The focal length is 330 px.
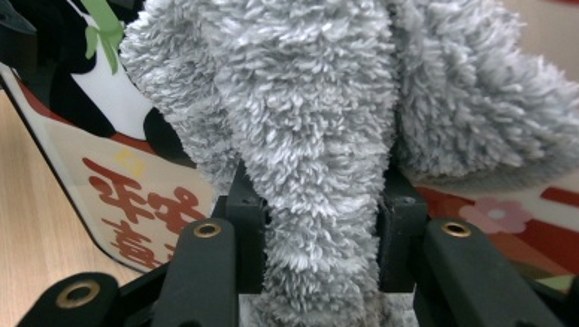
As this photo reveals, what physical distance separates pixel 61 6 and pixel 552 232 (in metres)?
0.191

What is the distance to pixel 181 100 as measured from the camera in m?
0.087

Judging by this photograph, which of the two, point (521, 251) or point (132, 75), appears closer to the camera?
point (132, 75)

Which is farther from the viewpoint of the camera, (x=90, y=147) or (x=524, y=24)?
(x=90, y=147)

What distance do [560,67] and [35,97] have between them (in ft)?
0.687

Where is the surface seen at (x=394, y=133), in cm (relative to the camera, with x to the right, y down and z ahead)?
(2.7, -0.8, 8.3)

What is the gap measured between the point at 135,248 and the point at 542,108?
0.258 m

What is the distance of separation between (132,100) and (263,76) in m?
0.094

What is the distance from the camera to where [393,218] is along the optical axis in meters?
0.076

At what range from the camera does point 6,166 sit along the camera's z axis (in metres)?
0.336

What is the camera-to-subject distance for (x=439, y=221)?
0.245 feet

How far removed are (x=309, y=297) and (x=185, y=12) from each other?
74 millimetres

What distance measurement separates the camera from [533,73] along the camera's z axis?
64 mm

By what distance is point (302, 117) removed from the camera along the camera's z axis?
74 mm

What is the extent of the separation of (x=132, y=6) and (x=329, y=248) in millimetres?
102

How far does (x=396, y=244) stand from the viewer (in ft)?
0.256

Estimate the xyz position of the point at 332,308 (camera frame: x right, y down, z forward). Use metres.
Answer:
(0.010, 0.036, 0.080)

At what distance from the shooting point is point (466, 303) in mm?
53

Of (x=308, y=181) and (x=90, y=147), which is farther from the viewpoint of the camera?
(x=90, y=147)

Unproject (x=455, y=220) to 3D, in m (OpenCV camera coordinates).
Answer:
(0.038, 0.013, 0.075)

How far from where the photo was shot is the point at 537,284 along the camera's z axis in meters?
0.066

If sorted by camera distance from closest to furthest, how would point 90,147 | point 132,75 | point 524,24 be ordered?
point 524,24
point 132,75
point 90,147

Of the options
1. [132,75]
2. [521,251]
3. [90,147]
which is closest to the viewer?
[132,75]
